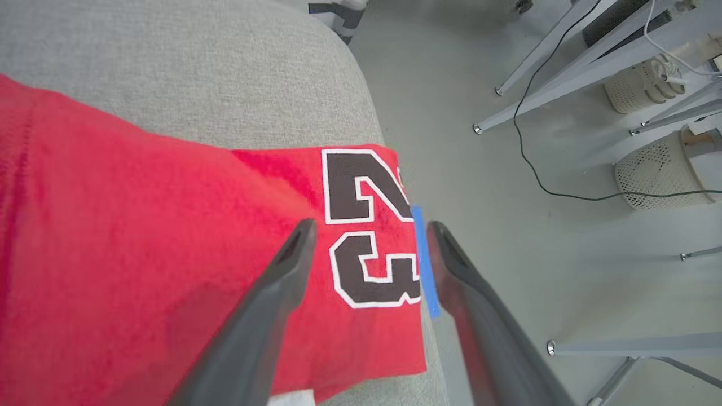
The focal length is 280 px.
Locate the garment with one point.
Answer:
[141, 226]

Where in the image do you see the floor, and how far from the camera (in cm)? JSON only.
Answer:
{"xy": [496, 236], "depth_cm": 86.6}

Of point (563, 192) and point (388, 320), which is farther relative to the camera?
point (563, 192)

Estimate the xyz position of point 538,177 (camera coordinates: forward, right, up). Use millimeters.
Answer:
(1026, 676, 93)

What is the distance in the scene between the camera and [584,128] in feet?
3.845

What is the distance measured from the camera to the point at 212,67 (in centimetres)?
20.2

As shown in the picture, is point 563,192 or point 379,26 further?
point 563,192

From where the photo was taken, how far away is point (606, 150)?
120.4cm

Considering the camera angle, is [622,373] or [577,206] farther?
[577,206]

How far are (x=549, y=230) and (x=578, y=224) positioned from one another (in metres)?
0.180

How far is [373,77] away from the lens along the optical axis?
2.834 ft

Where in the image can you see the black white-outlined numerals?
[344, 202]

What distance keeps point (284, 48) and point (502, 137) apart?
101.0cm

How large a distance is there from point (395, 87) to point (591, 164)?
0.929 metres

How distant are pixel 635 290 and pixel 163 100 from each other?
1551mm

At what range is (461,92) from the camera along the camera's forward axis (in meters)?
1.015

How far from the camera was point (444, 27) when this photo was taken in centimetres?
102.6

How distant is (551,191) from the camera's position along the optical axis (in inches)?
40.31

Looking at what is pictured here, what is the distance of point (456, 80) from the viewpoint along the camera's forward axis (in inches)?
40.13

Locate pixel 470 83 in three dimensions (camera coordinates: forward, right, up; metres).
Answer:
(1.042, 0.427, 0.452)
